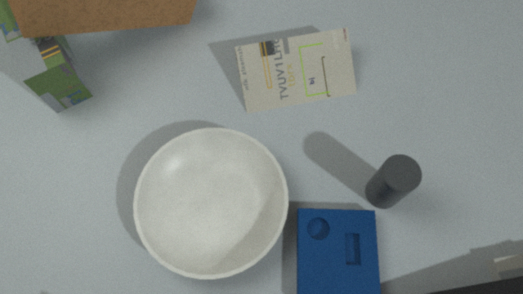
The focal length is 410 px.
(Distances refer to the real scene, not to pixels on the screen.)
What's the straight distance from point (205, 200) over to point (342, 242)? approximately 4.4 inches
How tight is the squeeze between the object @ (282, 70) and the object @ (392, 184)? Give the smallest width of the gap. approximately 3.1 inches
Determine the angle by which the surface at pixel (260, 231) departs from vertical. approximately 54 degrees
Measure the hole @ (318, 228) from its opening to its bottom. approximately 0.2 inches
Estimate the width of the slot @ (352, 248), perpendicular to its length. approximately 0.4 inches
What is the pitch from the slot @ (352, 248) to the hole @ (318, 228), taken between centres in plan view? approximately 1.1 inches
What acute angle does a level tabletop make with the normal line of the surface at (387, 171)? approximately 89 degrees
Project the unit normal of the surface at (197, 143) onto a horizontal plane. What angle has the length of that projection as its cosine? approximately 45 degrees
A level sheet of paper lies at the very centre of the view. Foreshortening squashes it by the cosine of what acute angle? approximately 21 degrees
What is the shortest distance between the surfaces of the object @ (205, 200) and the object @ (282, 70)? approximately 1.4 inches
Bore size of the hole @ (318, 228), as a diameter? approximately 0.7 inches
